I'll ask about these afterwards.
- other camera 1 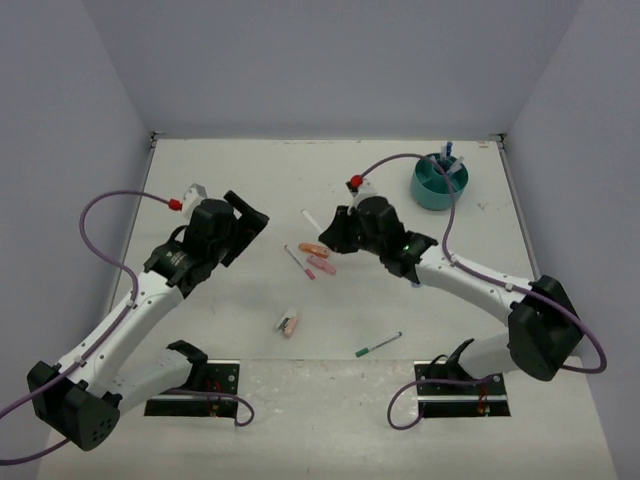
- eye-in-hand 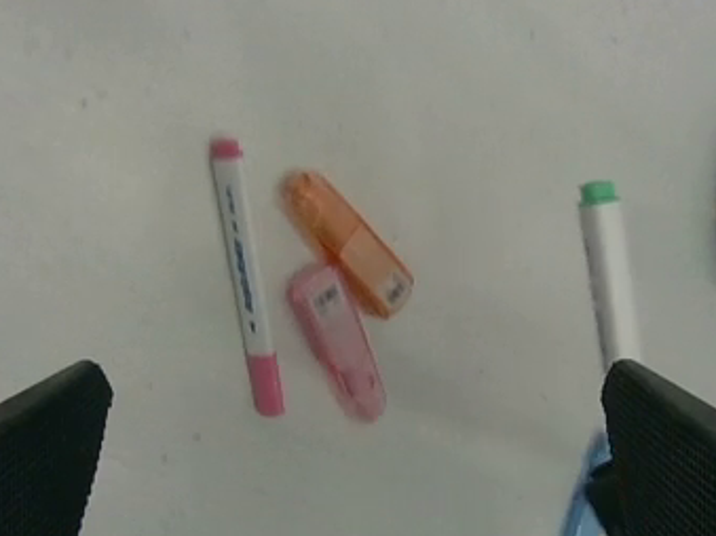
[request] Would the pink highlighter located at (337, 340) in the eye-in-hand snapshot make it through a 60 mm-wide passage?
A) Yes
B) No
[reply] A) Yes
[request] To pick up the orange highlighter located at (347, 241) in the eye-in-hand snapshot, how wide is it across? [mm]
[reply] 26 mm.
